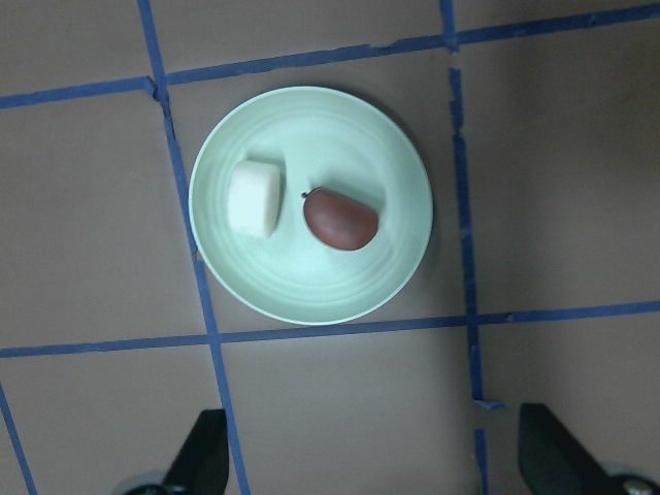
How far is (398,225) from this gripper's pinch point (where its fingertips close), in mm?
222

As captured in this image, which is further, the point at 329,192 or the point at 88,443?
the point at 88,443

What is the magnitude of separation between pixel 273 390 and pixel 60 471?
0.821ft

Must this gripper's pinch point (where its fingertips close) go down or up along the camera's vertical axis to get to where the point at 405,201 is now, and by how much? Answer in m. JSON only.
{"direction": "up", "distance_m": 0.093}

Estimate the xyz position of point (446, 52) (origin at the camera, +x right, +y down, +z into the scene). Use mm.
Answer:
(78, -135, 328)

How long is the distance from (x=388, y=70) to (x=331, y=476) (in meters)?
0.37

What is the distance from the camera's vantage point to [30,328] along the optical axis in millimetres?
431

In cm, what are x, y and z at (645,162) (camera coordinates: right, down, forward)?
(22.4, -6.2, 34.2)

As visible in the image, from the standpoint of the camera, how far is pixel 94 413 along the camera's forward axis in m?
0.46

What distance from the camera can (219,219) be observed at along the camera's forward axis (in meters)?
0.38

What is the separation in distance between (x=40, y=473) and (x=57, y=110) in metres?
0.37

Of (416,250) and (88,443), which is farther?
(88,443)

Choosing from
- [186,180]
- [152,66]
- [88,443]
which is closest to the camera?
[152,66]

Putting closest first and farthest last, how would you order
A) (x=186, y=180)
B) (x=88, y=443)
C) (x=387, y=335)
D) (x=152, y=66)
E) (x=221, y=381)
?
(x=152, y=66) → (x=186, y=180) → (x=387, y=335) → (x=221, y=381) → (x=88, y=443)

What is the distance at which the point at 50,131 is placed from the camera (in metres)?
0.37

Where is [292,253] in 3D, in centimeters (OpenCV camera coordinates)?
(-3.2, 0.3, 38.1)

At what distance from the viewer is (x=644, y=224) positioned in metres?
0.36

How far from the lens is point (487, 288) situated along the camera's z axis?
38.1cm

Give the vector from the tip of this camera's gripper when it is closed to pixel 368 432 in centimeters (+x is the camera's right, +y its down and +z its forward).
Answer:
(2.0, 11.0, 27.6)

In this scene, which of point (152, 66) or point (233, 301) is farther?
point (233, 301)

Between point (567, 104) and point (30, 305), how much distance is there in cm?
46.6

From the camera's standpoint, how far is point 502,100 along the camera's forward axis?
13.20 inches

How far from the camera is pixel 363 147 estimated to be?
0.35 meters

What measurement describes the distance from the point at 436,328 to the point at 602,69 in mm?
224

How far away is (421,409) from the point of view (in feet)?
1.39

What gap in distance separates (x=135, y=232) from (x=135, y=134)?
7.9 cm

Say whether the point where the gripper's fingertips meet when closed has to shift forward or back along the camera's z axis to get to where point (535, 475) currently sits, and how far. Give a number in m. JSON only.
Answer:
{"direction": "back", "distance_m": 0.024}
